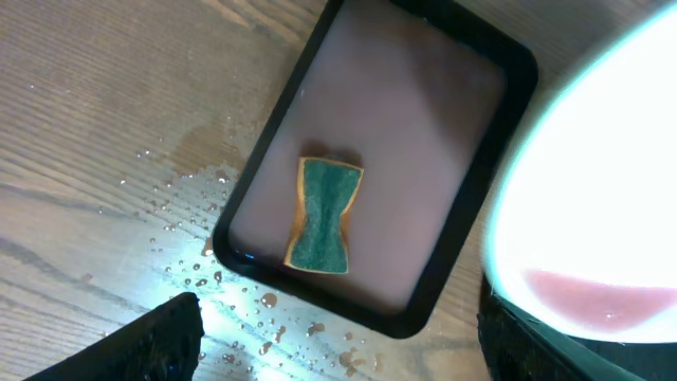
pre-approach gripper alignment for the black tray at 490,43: right by 13.8 centimeters; up by 5.5 centimeters
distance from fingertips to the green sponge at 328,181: 18.8 centimeters
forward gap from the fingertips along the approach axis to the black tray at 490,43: 27.5 centimeters
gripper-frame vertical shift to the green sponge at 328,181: down by 4.3 centimeters
